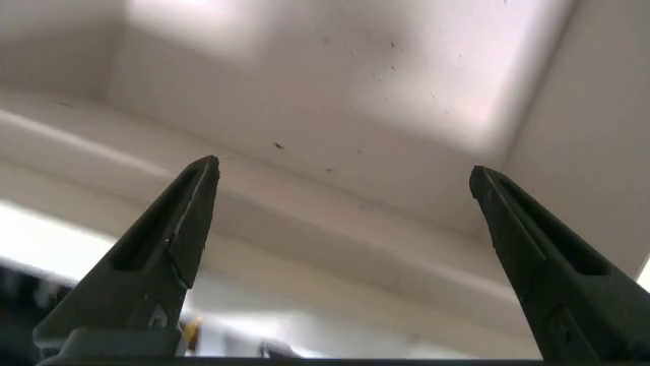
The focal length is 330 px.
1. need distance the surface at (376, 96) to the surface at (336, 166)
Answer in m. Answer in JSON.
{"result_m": 0.062}
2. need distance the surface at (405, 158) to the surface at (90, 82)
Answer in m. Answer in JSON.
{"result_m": 0.236}
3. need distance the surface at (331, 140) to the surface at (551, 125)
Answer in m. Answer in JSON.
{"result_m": 0.150}
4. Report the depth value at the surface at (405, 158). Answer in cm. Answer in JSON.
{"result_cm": 26.3}
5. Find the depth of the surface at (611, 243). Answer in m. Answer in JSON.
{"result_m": 0.151}
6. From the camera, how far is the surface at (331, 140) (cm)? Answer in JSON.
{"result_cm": 26.0}
